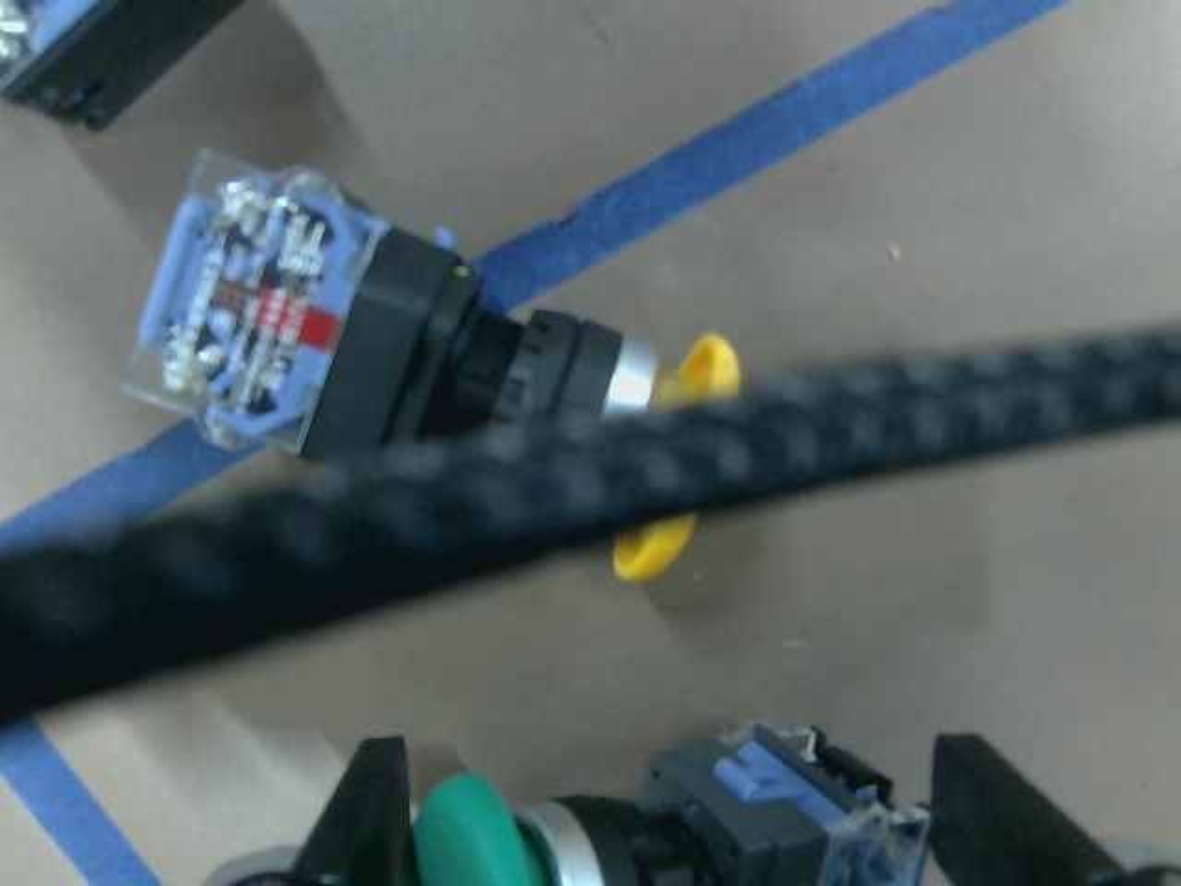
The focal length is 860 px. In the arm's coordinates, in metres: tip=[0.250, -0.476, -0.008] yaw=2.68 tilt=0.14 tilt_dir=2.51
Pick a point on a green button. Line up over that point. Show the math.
Green button: at (554, 840)
Spot straight below the gripper: (662, 753)
Gap right in the picture ≈ -0.023 m
Gap up in the picture ≈ 0.009 m (as if seen from straight overhead; perspective puts the point's pixel below the landing spot)
Picture right, in the arm's axes = (cos(yaw), sin(yaw)) = (cos(2.68), sin(2.68)) = (-0.895, 0.445)
Picture up, in the arm's axes = (-sin(yaw), cos(yaw)) = (-0.445, -0.895)
Move = gap right × picture right + gap up × picture up = -0.023 × (-0.895, 0.445) + 0.009 × (-0.445, -0.895) = (0.017, -0.018) m
Target = tip + move = (0.250, -0.476) + (0.017, -0.018) = (0.267, -0.494) m
Distance to move = √(0.017² + (-0.018)²) = 0.025 m
Already lined up (within 0.02 m)? 0.025 ≥ 0.02, so no
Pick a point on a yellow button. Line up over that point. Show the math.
Yellow button: at (351, 351)
Spot straight below the gripper: (662, 753)
Gap right in the picture ≈ -0.046 m
Gap up in the picture ≈ 0.077 m
Picture right, in the arm's axes = (cos(yaw), sin(yaw)) = (cos(2.68), sin(2.68)) = (-0.895, 0.445)
Picture up, in the arm's axes = (-sin(yaw), cos(yaw)) = (-0.445, -0.895)
Move = gap right × picture right + gap up × picture up = -0.046 × (-0.895, 0.445) + 0.077 × (-0.445, -0.895) = (0.007, -0.089) m
Target = tip + move = (0.250, -0.476) + (0.007, -0.089) = (0.257, -0.565) m
Distance to move = √(0.007² + (-0.089)²) = 0.089 m
Already lined up (within 0.02 m)? 0.089 ≥ 0.02, so no
